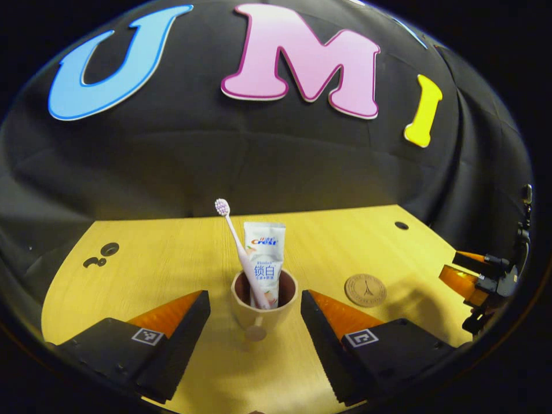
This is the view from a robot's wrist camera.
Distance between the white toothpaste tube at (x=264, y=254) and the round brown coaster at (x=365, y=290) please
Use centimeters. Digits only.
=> 24.3
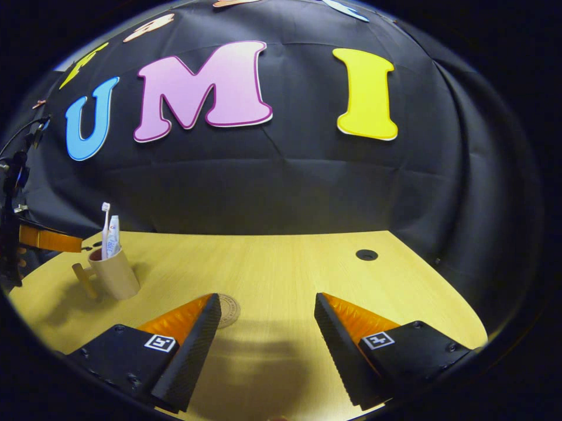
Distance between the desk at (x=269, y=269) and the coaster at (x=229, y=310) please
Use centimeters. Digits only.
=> 13.4
